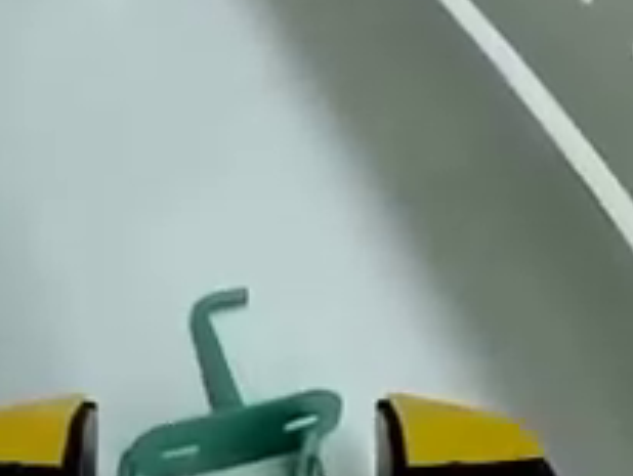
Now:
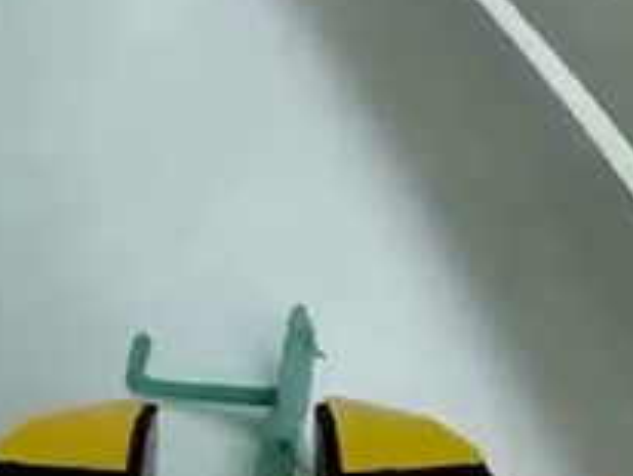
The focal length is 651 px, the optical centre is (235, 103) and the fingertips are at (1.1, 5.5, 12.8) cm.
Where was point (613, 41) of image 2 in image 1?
[585, 52]
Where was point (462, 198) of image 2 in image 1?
[420, 188]
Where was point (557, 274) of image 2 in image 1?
[518, 270]
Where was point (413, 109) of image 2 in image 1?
[366, 94]
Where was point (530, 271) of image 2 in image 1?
[489, 265]
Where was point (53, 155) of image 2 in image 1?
[7, 130]
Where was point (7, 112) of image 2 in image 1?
out of view
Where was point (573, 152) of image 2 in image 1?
[532, 149]
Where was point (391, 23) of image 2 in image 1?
[344, 7]
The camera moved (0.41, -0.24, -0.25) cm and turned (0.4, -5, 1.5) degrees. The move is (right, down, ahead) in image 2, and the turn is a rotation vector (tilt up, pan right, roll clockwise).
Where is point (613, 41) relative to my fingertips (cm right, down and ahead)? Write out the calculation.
Match in image 1: (585, 52)
Lens distortion: too large to triangulate
Estimated depth ≈ 17.7 cm
Right of the camera ≈ 11.7 cm
Down from the camera ≈ -1.9 cm
From the fingertips = (right, down, depth) - fingertips = (11.7, -1.9, 17.7) - (1.1, 5.5, 12.8) = (10.6, -7.4, 4.9) cm
Is that point where the fingertips would close? no
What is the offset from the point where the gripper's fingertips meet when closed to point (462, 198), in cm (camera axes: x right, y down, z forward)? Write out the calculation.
Match in image 1: (420, 188)
Lens distortion: too large to triangulate
Estimated depth ≈ 17.7 cm
Right of the camera ≈ 6.5 cm
Down from the camera ≈ 2.7 cm
From the fingertips = (right, down, depth) - fingertips = (6.5, 2.7, 17.7) - (1.1, 5.5, 12.8) = (5.4, -2.8, 4.9) cm
Is that point where the fingertips would close? no
